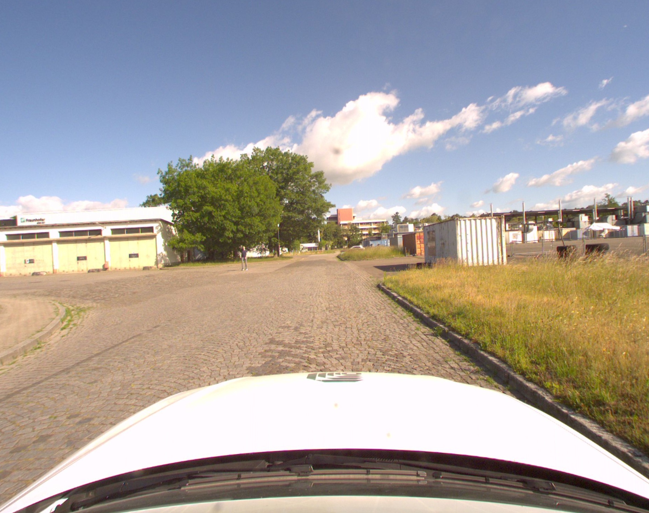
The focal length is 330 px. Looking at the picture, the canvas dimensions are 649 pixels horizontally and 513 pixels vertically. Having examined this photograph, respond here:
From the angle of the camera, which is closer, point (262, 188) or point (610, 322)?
point (610, 322)

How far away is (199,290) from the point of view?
13862 millimetres

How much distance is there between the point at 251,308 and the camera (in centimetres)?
888

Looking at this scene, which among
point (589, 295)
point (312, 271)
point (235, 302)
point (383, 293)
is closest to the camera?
point (589, 295)

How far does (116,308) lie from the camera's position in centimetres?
1059

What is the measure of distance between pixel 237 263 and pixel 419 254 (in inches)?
855

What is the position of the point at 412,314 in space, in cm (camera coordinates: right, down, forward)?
(199, 127, 756)

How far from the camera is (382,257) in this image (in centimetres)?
3642

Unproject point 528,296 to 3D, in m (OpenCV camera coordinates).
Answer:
(3.94, 0.77, 6.45)

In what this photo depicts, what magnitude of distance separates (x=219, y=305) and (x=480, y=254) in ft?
41.7

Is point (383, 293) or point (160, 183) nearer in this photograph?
point (383, 293)

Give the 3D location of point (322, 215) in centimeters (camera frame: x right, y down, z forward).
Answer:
(-37, -631, 5112)

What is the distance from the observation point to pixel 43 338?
7.14 m

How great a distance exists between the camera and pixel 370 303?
9086 millimetres

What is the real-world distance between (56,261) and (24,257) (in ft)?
12.1

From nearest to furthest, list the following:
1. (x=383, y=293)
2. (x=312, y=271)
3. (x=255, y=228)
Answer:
1. (x=383, y=293)
2. (x=312, y=271)
3. (x=255, y=228)

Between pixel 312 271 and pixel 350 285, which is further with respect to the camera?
pixel 312 271

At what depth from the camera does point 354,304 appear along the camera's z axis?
8.89m

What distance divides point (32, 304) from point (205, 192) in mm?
26469

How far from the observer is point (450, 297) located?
737 cm

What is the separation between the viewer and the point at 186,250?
150 ft

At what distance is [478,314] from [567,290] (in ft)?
8.26

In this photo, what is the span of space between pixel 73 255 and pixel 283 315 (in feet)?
138
